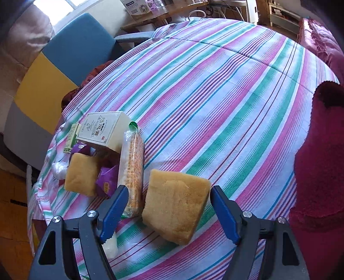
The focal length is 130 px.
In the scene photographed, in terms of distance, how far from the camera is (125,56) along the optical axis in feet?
1.155

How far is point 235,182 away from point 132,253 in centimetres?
15.9

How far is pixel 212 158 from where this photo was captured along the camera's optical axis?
0.146 metres

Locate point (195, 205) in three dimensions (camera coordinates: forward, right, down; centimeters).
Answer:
(10.2, 2.0, 5.5)

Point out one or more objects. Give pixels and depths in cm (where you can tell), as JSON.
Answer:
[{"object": "upright cracker packet", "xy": [131, 170], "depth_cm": 13.8}, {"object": "yellow sponge", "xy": [176, 204], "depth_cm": 10.6}, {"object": "box", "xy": [102, 131], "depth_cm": 16.1}, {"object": "red sleeve", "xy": [317, 161]}, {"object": "purple wrapper", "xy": [106, 181], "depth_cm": 14.4}, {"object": "striped cloth", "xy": [214, 97], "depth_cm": 18.1}]

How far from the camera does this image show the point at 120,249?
12.9cm

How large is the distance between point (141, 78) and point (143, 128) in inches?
5.45

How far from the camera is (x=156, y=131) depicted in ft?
0.629

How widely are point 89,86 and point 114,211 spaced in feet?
1.284

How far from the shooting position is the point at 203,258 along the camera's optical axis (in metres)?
0.097

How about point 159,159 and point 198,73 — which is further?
point 198,73

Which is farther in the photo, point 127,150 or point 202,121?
point 202,121

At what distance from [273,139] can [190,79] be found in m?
0.162

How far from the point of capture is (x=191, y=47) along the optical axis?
26.2 cm

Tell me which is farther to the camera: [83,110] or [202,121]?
[83,110]

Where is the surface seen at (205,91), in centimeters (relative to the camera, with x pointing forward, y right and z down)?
(19.3, 5.2, -7.6)

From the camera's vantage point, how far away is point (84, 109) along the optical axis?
0.299 meters

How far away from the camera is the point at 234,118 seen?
15.7 cm
